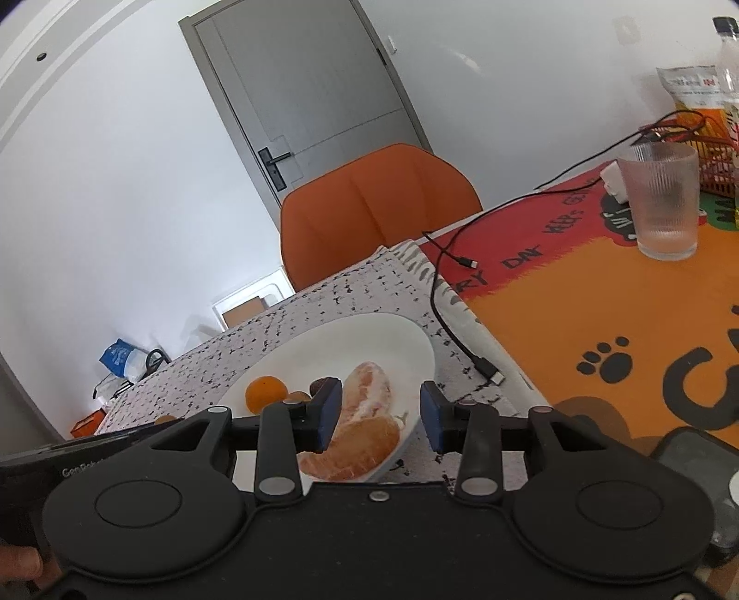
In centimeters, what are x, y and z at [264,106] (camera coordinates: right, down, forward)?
(-56.4, -97.3, 142.4)

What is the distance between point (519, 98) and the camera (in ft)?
2.517

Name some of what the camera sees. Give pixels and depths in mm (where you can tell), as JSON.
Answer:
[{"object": "orange mat", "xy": [578, 314], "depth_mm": 248}, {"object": "ribbed glass", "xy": [663, 203]}, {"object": "black cable", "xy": [486, 369]}]

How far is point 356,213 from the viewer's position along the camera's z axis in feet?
2.638

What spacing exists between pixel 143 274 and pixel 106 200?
49.4cm

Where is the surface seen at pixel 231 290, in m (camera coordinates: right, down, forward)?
(-0.800, -0.079, 1.743)

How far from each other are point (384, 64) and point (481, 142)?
78.3cm

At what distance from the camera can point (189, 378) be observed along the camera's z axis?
46.2cm

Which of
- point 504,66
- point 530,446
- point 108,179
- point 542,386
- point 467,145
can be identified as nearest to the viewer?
point 530,446

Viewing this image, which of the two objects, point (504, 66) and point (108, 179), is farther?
point (108, 179)

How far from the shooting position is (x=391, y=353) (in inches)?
10.47

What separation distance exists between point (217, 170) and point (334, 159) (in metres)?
0.601

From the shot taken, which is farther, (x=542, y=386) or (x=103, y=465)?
(x=542, y=386)

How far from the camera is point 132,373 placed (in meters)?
1.561

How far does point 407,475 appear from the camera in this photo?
18.9 cm

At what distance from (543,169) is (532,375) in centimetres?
86.4

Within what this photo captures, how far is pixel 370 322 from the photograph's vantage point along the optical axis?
11.70 inches

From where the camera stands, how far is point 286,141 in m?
1.514
